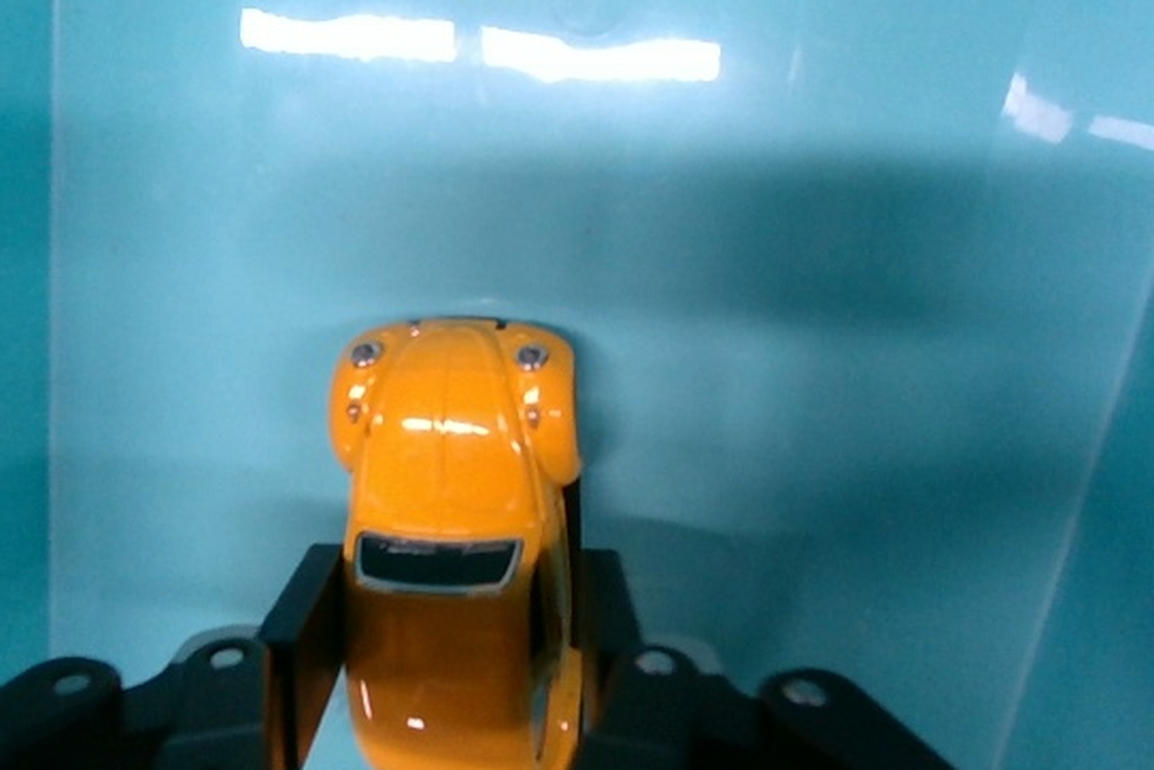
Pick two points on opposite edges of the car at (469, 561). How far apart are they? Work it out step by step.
Physical size ≈ 4.1 cm
Opposite edges: (345, 570), (576, 555)
Apparent size = √((576 - 345)² + (570 - 555)²) = 231 px
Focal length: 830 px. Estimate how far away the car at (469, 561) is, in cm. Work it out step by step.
Distance = focal length · physical size / apparent size = 830 · 4.1 / 231 = 14.7 cm
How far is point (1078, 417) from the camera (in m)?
0.163
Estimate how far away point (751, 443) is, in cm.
17.5
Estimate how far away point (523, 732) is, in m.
0.139
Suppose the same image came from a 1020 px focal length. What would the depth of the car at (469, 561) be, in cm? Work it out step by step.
Distance = focal length · physical size / apparent size = 1020 · 4.1 / 231 = 18.1 cm
